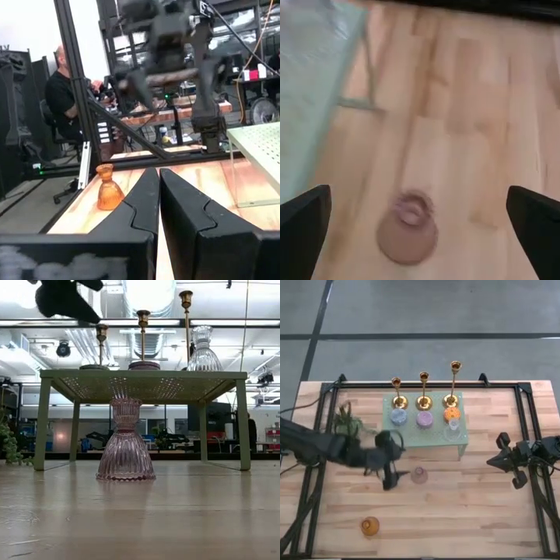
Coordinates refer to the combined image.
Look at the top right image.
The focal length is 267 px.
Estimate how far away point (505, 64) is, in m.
0.47
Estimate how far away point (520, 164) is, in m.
0.37
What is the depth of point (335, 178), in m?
0.34
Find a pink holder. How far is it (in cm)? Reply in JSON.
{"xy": [409, 227], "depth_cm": 31.3}
